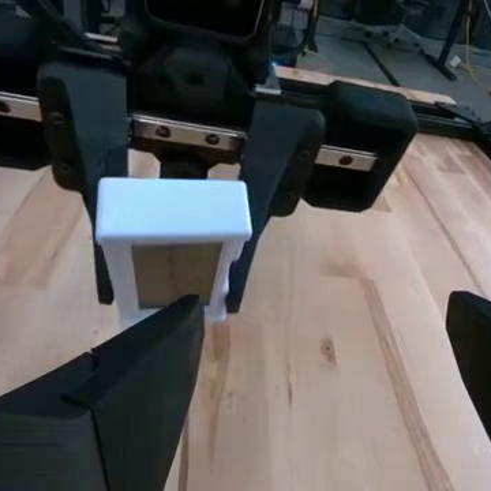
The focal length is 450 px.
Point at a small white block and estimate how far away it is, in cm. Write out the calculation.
Location: (175, 222)
Edges: (104, 252), (240, 252)
Size in the image = 240 - 104 = 136 px
Physical size ≈ 3.1 cm
Distance = focal length · physical size / size in the image = 450 · 3.1 / 136 = 10.3 cm
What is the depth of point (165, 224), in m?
0.098
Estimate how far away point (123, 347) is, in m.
0.078
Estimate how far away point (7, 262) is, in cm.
27.9
